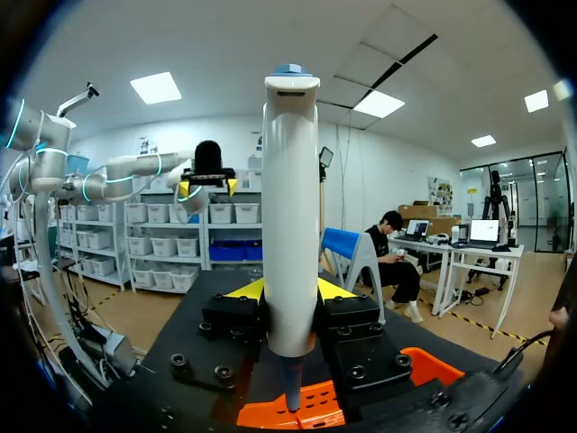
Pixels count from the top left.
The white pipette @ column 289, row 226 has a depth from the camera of 0.08 m.
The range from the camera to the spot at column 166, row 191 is 1.99 m.
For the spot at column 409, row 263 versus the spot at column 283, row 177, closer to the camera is the spot at column 283, row 177.
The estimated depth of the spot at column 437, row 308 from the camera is 1.32 m.
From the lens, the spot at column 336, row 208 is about 2.99 m away.
